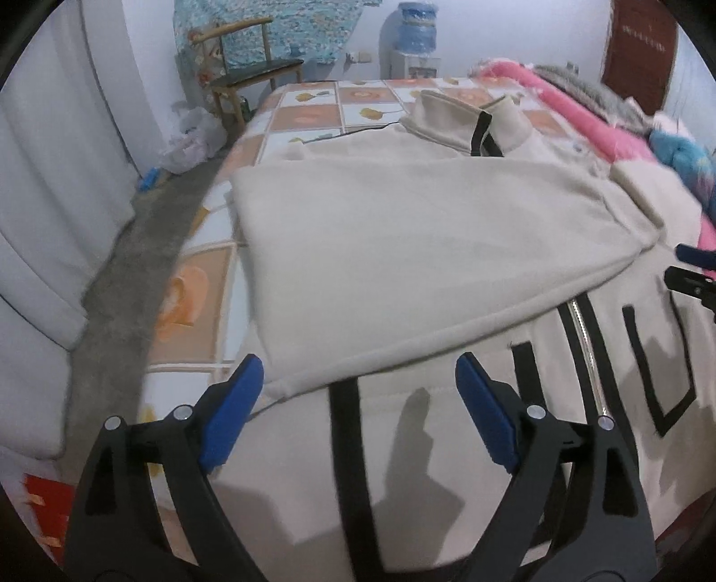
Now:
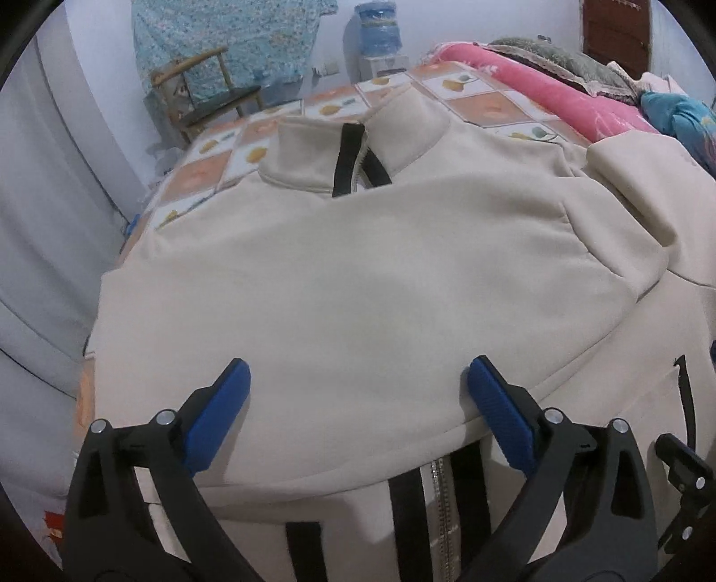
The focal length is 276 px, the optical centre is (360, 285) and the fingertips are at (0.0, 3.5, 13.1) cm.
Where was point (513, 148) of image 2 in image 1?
[565, 154]
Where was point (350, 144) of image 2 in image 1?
[482, 125]
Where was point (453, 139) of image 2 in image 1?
[534, 140]
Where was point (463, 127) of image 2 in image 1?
[537, 133]
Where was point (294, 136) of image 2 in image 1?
[444, 108]
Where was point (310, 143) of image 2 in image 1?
[455, 116]
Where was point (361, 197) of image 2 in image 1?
[497, 160]
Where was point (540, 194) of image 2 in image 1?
[590, 185]
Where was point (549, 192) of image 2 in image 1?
[594, 185]
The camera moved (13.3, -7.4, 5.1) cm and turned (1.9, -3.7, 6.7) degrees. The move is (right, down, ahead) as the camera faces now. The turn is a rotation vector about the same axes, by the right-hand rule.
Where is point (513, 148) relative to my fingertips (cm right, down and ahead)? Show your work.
In image 1: (565, 154)
Lens distortion: too large to triangulate
Depth by eye ≈ 20.3 cm
Right of the camera ≈ 14.1 cm
Down from the camera ≈ -12.7 cm
Offset = (right, down, depth) - fingertips = (14.1, -12.7, 20.3) - (0.0, 3.5, 13.1) = (14.1, -16.2, 7.2) cm
Between the fingers? no
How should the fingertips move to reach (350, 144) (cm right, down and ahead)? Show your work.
In image 1: (482, 125)
Lens distortion: too large to triangulate
Depth by eye ≈ 18.7 cm
Right of the camera ≈ -0.8 cm
Down from the camera ≈ -10.6 cm
Offset = (right, down, depth) - fingertips = (-0.8, -10.6, 18.7) - (0.0, 3.5, 13.1) = (-0.8, -14.1, 5.6) cm
Between the fingers? no
